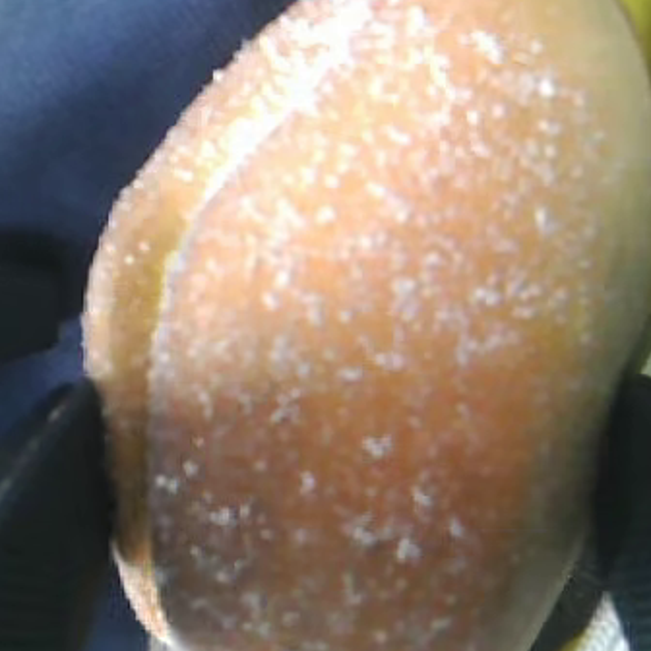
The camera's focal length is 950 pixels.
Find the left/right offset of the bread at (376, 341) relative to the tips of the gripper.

Right: 0.2 centimetres

